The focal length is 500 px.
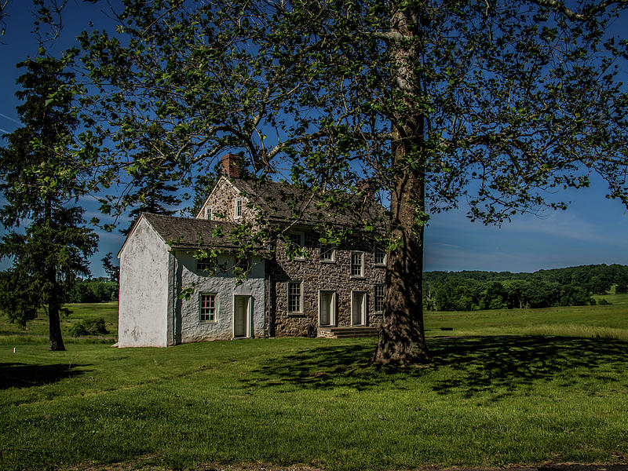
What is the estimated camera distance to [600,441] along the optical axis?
675cm

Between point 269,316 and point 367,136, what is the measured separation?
18.0 m

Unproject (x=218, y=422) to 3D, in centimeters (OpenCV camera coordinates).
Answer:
(-152, 297, 792)

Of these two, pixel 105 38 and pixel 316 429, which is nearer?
pixel 316 429

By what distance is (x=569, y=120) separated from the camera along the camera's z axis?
11087 millimetres

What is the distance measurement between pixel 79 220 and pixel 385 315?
2028 centimetres

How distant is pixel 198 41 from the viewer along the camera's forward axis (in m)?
10.4

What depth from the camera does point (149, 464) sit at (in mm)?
5900

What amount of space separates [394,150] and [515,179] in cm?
315

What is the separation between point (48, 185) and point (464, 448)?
8358 mm

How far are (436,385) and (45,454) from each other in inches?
291

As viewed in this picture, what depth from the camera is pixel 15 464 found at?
5848 mm

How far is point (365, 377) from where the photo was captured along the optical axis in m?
11.5

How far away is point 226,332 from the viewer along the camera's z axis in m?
26.2

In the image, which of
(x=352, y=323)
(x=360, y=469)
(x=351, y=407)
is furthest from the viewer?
(x=352, y=323)

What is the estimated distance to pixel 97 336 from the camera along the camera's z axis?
42920 mm

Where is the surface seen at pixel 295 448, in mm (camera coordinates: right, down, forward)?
(-238, 2741, 6427)

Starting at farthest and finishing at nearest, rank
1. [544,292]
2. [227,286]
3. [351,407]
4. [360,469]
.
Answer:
[544,292]
[227,286]
[351,407]
[360,469]

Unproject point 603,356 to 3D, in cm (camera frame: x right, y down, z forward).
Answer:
(840, 352, 1462)

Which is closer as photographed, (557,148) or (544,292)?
(557,148)

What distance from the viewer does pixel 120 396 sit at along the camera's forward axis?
34.0 ft

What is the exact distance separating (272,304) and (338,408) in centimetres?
1901

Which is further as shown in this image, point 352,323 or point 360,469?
point 352,323
